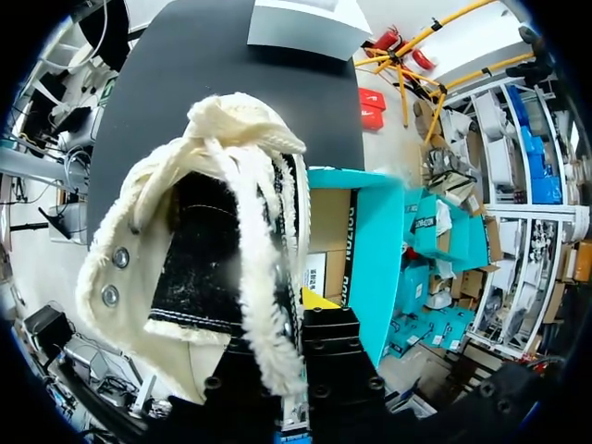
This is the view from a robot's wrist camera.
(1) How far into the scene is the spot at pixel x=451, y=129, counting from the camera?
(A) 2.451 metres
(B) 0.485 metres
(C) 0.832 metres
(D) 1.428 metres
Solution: D
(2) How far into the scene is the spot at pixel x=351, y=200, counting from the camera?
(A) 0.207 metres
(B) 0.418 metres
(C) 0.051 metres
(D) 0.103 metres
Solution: B
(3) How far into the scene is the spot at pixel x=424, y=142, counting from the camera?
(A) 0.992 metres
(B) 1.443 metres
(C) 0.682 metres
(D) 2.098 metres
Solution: B
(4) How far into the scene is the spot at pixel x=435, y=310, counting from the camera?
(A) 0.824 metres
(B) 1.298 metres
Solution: B
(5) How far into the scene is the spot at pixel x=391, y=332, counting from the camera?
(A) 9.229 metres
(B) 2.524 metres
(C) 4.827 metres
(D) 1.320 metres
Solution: D
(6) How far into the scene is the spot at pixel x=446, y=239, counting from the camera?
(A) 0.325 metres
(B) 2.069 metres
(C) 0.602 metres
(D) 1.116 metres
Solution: D
